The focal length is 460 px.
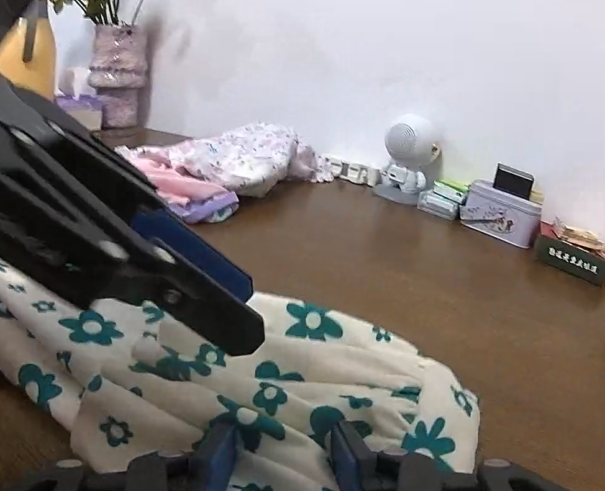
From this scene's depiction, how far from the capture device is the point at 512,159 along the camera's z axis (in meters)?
0.650

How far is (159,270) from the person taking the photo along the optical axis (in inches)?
5.79

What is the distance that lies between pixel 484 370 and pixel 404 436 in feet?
0.542

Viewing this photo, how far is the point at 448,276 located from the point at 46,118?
37.1cm

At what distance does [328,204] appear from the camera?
0.592m

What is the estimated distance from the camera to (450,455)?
5.60 inches

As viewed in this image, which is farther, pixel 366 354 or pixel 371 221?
pixel 371 221

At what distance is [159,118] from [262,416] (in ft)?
3.264

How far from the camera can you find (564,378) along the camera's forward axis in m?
0.294

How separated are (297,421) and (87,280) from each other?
8.1 cm

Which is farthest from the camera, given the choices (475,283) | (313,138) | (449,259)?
(313,138)

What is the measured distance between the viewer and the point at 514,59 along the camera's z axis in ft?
2.009

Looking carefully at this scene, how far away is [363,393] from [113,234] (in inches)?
3.98

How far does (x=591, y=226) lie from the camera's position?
1.961 feet

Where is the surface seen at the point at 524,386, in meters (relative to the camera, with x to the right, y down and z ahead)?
(0.150, 0.089, 0.276)

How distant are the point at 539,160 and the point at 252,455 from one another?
0.647 meters

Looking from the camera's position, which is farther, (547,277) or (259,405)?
(547,277)

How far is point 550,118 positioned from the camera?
0.603m

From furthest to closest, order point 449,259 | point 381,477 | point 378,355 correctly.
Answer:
point 449,259 → point 378,355 → point 381,477

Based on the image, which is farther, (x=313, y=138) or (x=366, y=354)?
(x=313, y=138)

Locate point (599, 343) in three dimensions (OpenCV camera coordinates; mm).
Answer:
(276, 79, 362)

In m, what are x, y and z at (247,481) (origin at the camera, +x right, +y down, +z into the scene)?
(-0.017, 0.072, 0.129)

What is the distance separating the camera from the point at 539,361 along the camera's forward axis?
1.016 feet
